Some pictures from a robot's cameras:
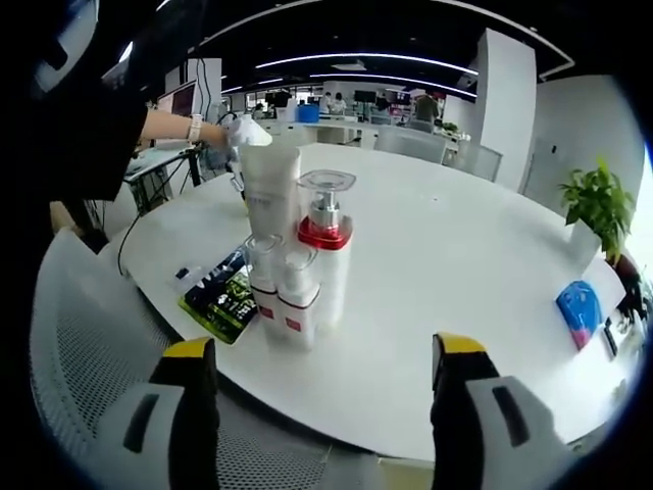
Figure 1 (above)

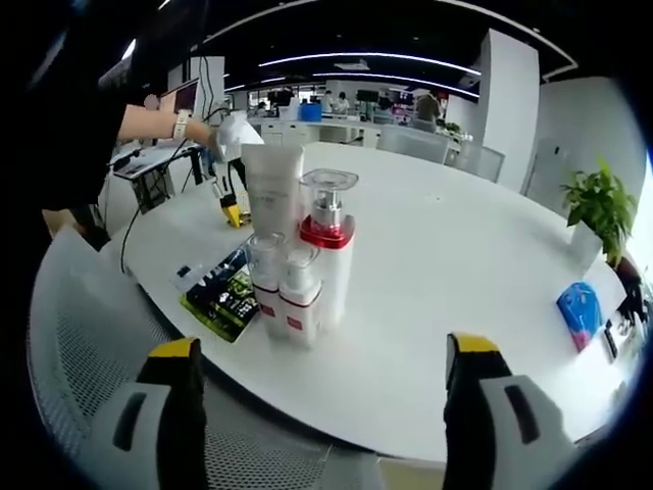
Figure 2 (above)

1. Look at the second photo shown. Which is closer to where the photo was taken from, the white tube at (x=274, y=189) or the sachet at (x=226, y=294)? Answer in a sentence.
Between the white tube at (x=274, y=189) and the sachet at (x=226, y=294), the lens is nearest to the white tube.
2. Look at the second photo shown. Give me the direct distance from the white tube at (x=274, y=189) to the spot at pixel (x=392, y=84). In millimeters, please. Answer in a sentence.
The spot at pixel (x=392, y=84) lies at a distance from the white tube at (x=274, y=189) of about 5687 millimeters.
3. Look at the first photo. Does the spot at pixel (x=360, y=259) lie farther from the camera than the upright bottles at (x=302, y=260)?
Yep.
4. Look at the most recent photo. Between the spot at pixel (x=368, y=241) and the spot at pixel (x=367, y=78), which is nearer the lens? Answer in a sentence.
Weighing the spot at pixel (x=367, y=78) against the spot at pixel (x=368, y=241) for camera distance, the nearer is the spot at pixel (x=368, y=241).
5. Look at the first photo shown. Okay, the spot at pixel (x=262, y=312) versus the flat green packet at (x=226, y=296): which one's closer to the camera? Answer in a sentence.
Between the spot at pixel (x=262, y=312) and the flat green packet at (x=226, y=296), the one closer to the camera is the spot at pixel (x=262, y=312).
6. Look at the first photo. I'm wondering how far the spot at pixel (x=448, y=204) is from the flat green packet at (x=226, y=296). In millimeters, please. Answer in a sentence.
The straight-line distance between the flat green packet at (x=226, y=296) and the spot at pixel (x=448, y=204) is 567 millimeters.
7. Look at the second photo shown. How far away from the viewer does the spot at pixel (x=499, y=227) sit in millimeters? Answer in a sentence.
The spot at pixel (x=499, y=227) lies at roughly 433 millimeters from the camera.
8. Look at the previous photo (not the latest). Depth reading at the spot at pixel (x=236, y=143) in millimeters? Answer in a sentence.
The spot at pixel (x=236, y=143) has a depth from the camera of 318 millimeters.
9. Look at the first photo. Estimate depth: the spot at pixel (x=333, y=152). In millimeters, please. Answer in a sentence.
The spot at pixel (x=333, y=152) lies at roughly 949 millimeters from the camera.
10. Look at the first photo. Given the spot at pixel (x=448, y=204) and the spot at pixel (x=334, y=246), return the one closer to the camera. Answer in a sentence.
Looking at the spot at pixel (x=448, y=204) and the spot at pixel (x=334, y=246), what sits nearer the lens is the spot at pixel (x=334, y=246).
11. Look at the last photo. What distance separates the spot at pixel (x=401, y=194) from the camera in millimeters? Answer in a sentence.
Relative to the camera, the spot at pixel (x=401, y=194) sits at a depth of 549 millimeters.
